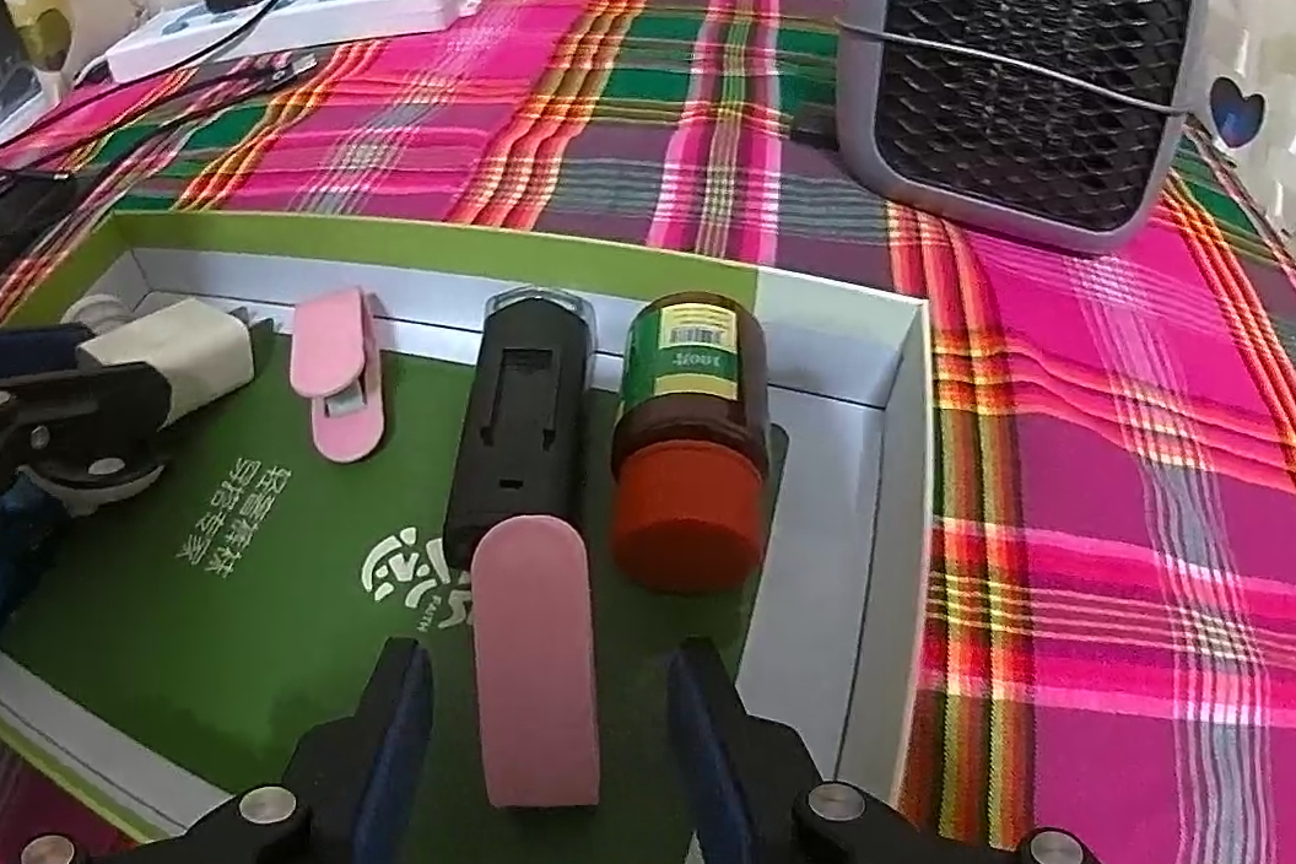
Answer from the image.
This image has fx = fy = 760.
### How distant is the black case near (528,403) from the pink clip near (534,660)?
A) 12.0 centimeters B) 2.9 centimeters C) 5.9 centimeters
C

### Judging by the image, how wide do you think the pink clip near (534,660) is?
1.9 centimeters.

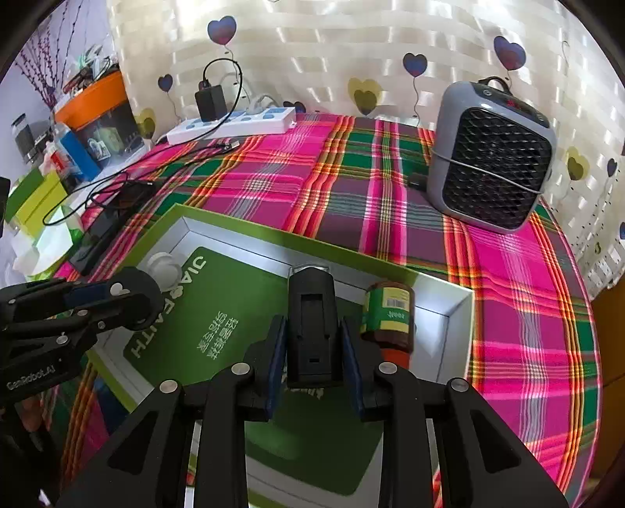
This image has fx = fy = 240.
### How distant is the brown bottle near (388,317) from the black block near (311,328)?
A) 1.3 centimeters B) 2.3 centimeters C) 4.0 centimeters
C

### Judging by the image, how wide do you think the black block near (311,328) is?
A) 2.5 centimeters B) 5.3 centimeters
A

